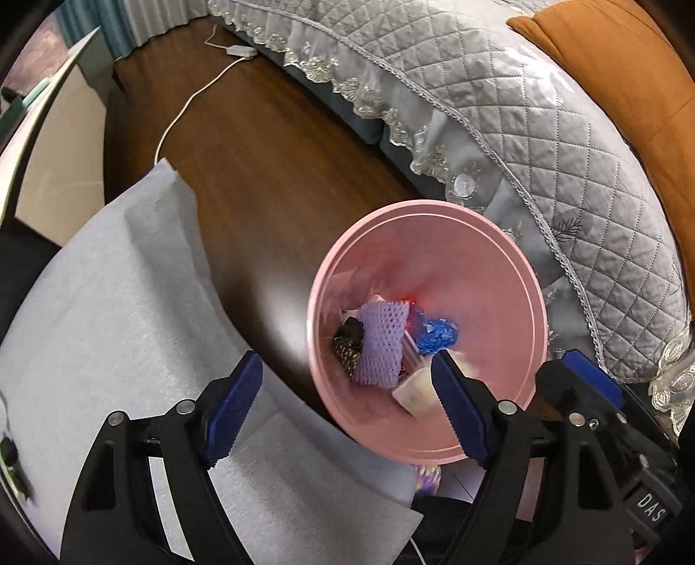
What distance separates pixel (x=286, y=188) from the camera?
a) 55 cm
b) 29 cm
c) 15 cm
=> a
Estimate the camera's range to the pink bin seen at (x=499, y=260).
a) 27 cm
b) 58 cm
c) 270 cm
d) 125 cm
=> a
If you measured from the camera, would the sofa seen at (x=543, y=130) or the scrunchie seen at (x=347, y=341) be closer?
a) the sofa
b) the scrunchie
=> a
